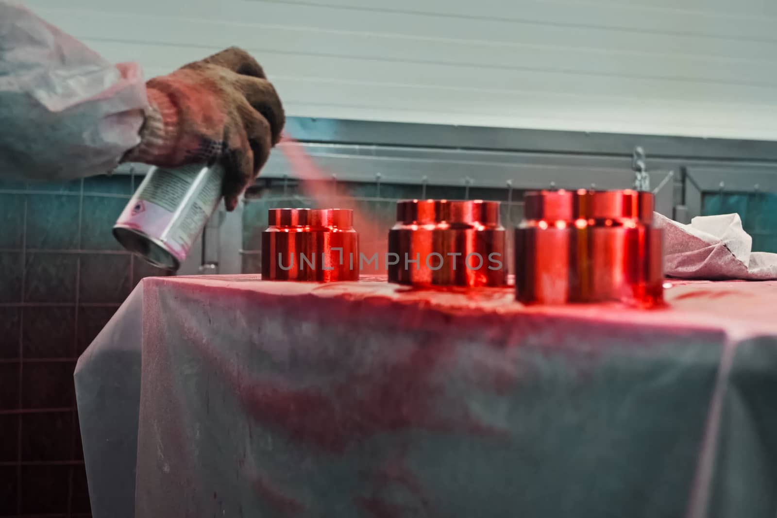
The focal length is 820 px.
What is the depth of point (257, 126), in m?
0.814
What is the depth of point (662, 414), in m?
0.391
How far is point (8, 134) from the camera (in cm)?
69.9
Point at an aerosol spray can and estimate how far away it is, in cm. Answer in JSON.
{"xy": [169, 213], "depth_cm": 68.0}
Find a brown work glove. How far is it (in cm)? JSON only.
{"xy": [213, 119], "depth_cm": 74.7}
